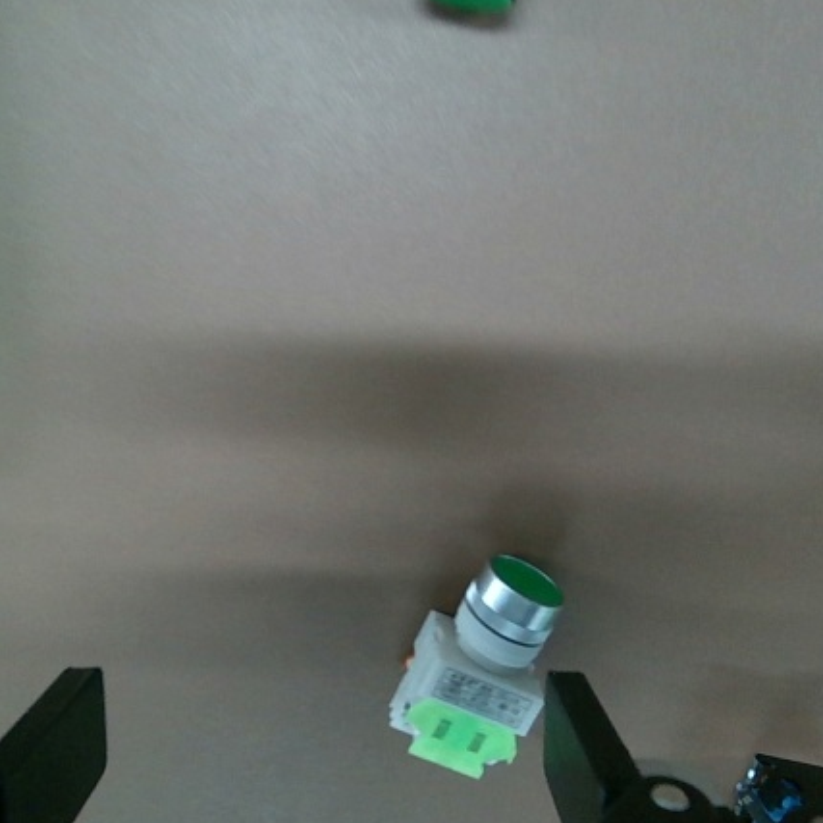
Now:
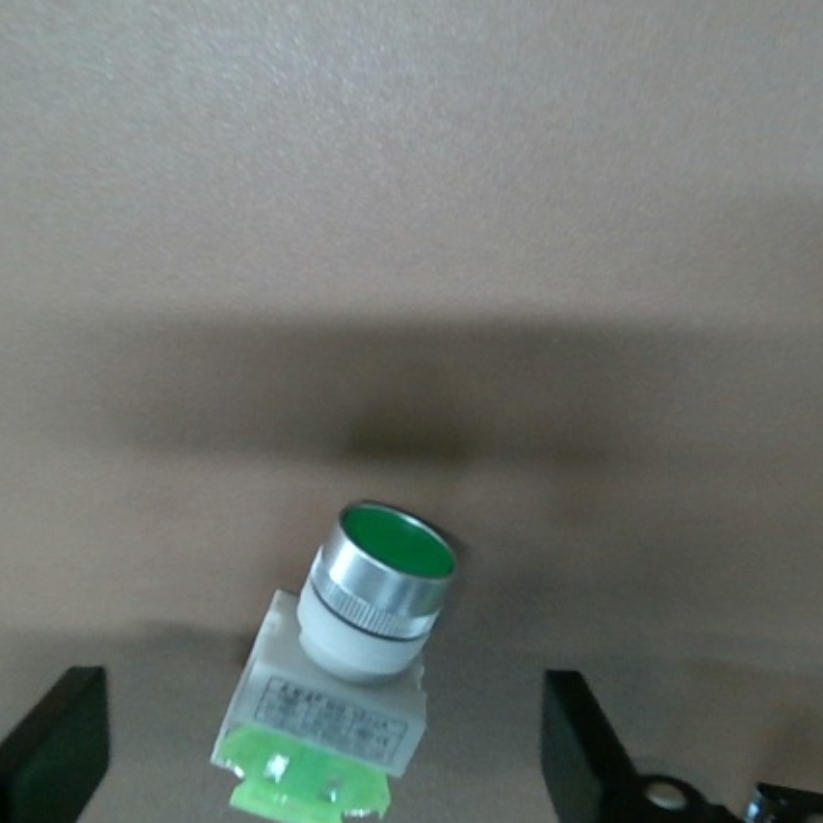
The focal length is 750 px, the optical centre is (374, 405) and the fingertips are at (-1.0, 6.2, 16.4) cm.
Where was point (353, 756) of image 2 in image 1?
[495, 721]
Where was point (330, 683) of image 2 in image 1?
[482, 672]
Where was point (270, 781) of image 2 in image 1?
[437, 737]
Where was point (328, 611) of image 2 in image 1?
[481, 624]
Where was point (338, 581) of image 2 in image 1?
[489, 604]
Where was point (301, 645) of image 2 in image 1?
[460, 646]
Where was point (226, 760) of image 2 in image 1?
[408, 724]
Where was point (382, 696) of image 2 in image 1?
[515, 682]
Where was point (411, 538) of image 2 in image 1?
[531, 577]
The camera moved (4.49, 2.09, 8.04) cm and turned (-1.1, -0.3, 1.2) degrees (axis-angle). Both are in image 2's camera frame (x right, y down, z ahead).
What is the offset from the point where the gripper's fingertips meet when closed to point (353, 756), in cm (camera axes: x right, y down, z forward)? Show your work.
Same point in image 1: (495, 721)
Lens distortion: small
With the camera's turn undone = (495, 721) rotated by (1.1, 0.3, -1.2) degrees = (504, 702)
Parallax in x = 504 − 353 = 151 px
Pixels from centre = 504 − 374 = 130 px
Depth = (focal length × move right − pixels from centre × move ahead) / parallax = (750 × 4.49 − 130 × 8.04) / 151 = (3367.5 − 1045.2) / 151 = 2322.3 / 151 = 15.4 cm
Right of the camera = (x − centre x) × depth / focal length = (353 − 374) × 15.4 / 750 = -0.4 cm
Down from the camera = (y − centre y) × depth / focal length = (756 − 405) × 15.4 / 750 = 7.2 cm
Offset = (right, down, depth) − fingertips = (-0.4, 7.2, 15.4) − (-1.0, 6.2, 16.4) = (0.6, 1.0, -1.0) cm
Would the fingertips close on that exact spot? yes
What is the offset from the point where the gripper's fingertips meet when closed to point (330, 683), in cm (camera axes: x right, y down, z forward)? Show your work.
Same point in image 1: (482, 672)
Lens distortion: small
With the camera's turn undone = (482, 672) rotated by (1.1, 0.3, -1.2) degrees = (491, 654)
Parallax in x = 491 − 330 = 161 px
Pixels from centre = 491 − 374 = 117 px
Depth = (focal length × move right − pixels from centre × move ahead) / parallax = (750 × 4.49 − 117 × 8.04) / 161 = (3367.5 − 940.68) / 161 = 2426.82 / 161 = 15.1 cm
Right of the camera = (x − centre x) × depth / focal length = (330 − 374) × 15.1 / 750 = -0.9 cm
Down from the camera = (y − centre y) × depth / focal length = (683 − 405) × 15.1 / 750 = 5.6 cm
Offset = (right, down, depth) − fingertips = (-0.9, 5.6, 15.1) − (-1.0, 6.2, 16.4) = (0.1, -0.6, -1.3) cm
Would the fingertips close on that exact spot? yes
